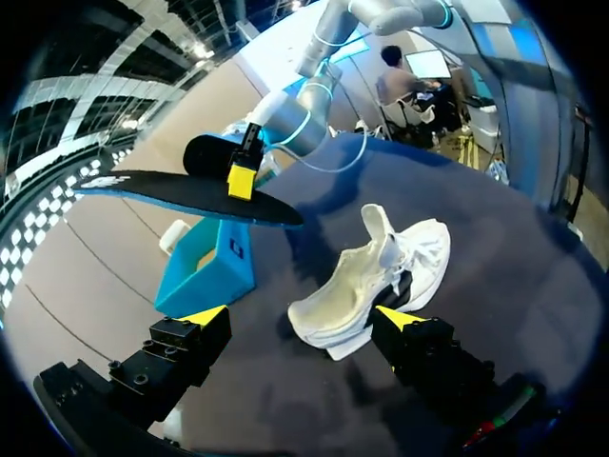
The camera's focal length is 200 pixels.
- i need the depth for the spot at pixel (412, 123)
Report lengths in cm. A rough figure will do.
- About 163 centimetres.
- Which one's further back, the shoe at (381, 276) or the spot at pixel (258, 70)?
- The spot at pixel (258, 70), by depth.
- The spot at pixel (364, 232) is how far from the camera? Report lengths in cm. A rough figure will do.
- That's 43 centimetres.
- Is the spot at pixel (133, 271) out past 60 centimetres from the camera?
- yes
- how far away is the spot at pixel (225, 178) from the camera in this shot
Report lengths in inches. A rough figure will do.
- 10 inches from the camera.
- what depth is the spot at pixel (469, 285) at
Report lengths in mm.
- Looks like 228 millimetres.
